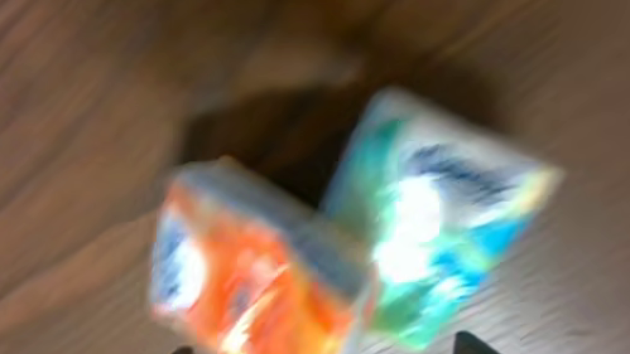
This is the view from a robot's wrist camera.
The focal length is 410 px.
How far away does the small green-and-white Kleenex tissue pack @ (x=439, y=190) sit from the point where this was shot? 11.2 cm
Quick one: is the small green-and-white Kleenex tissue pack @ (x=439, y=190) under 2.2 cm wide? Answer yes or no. no
